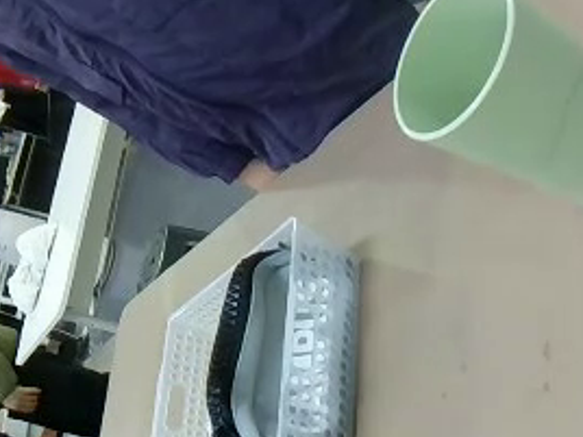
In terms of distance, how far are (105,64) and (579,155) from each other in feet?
1.718

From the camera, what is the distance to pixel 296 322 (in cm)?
61.0

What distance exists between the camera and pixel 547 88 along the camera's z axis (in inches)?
12.95

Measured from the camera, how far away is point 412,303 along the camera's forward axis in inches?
22.94

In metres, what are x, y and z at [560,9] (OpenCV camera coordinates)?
(0.191, -0.154, 0.536)

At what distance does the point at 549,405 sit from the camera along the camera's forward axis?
1.428 feet

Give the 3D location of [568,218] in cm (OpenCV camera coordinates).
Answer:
(17.0, -0.5, 47.0)

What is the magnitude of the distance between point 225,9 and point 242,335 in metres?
0.285

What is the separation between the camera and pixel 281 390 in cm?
57.4

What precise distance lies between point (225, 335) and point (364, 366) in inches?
4.51

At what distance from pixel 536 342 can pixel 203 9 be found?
1.324 ft

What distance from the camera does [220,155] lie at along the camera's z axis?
0.871 metres

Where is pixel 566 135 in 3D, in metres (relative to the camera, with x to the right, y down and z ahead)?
(0.123, -0.040, 0.344)

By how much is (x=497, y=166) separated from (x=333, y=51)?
1.279ft

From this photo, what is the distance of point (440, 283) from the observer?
0.561 metres

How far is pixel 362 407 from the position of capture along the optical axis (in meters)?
0.596

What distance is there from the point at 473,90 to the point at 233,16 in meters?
0.346

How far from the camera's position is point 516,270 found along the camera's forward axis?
1.626 ft
